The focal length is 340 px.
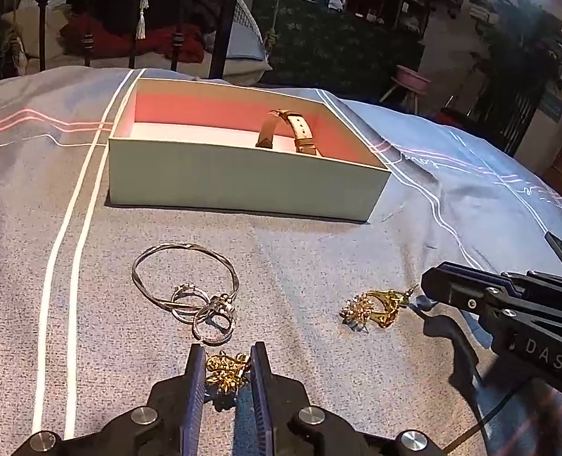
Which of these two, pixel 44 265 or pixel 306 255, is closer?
pixel 44 265

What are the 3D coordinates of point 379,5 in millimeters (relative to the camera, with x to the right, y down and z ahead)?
(1028, -2162, 2634)

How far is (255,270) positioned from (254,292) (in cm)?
1.6

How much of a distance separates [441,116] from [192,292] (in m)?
2.267

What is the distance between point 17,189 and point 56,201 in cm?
3.3

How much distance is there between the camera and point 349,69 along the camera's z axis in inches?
103.48

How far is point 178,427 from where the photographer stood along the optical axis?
6.5 centimetres

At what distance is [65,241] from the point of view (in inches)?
6.20

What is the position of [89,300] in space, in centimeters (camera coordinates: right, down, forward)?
(-8.8, 3.2, 13.4)

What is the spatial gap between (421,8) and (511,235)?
11.270 feet

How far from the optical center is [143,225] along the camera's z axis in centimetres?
19.1

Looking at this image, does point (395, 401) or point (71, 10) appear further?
point (71, 10)

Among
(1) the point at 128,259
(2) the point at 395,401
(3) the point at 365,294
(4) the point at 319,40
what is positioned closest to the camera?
(2) the point at 395,401

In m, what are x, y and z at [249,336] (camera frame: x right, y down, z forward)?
(-0.014, 0.050, 0.148)

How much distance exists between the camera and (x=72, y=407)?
9.2 cm

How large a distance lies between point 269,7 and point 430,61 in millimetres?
1789

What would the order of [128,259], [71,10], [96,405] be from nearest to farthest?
[96,405]
[128,259]
[71,10]

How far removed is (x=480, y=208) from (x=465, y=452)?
32.0 centimetres

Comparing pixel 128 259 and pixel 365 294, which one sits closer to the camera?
pixel 128 259

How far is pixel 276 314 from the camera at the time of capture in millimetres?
163

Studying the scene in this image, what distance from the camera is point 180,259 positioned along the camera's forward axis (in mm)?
177

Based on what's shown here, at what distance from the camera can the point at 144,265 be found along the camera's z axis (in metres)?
0.164

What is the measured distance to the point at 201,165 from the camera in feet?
0.666
